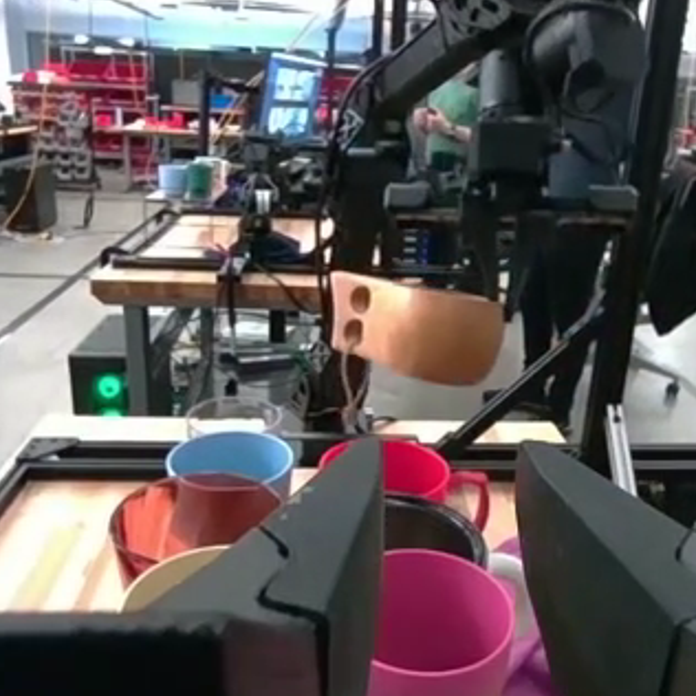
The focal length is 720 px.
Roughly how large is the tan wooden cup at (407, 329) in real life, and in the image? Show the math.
Actual size ≈ 13.8 cm
Endpoints: (334, 315), (500, 348)
Apparent size = √((500 - 334)² + (348 - 315)²) = 169 px
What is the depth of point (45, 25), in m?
5.199
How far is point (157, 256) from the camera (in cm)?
205.5
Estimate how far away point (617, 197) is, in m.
0.526
